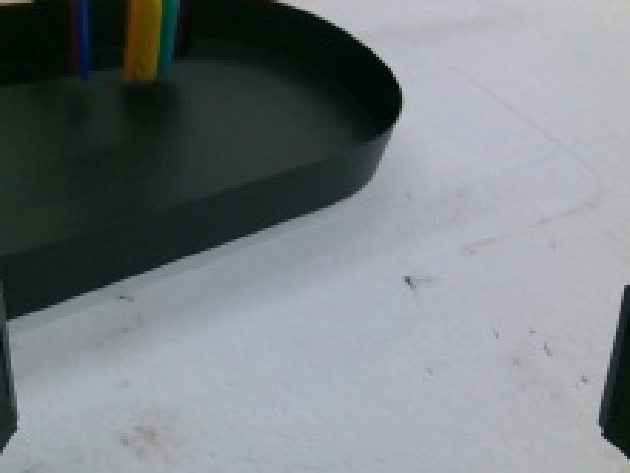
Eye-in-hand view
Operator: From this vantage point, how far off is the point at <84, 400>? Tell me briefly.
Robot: Estimated at 177 mm.
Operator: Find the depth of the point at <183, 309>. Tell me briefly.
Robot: About 212 mm from the camera.
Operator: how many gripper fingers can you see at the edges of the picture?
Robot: there are two, one at the left edge and one at the right.
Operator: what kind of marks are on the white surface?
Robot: it has small dark specks, brownish smudges and a faint curved line on it.
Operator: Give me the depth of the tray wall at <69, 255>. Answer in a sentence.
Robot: I'd estimate 189 mm.
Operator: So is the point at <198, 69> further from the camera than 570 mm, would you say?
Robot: no
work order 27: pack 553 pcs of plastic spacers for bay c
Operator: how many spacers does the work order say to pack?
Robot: it says to pack 553 pcs.
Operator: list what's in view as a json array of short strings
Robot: ["dark tray", "colourful upright strips", "white surface", "gripper fingers"]
